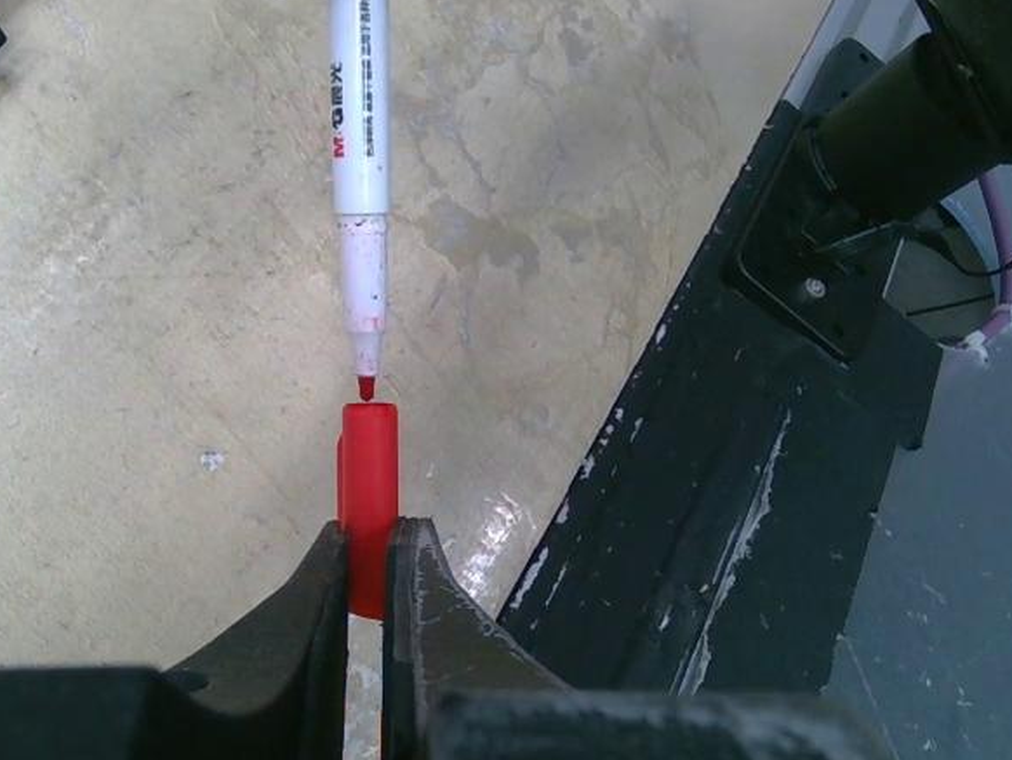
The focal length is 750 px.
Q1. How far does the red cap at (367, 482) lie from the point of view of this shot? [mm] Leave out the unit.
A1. 141

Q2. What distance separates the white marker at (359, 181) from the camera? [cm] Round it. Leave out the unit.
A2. 14

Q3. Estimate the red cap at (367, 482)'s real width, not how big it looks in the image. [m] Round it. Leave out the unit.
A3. 0.01

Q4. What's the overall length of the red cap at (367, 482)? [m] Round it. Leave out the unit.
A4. 0.04

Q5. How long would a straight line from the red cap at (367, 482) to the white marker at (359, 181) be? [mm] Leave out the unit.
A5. 56

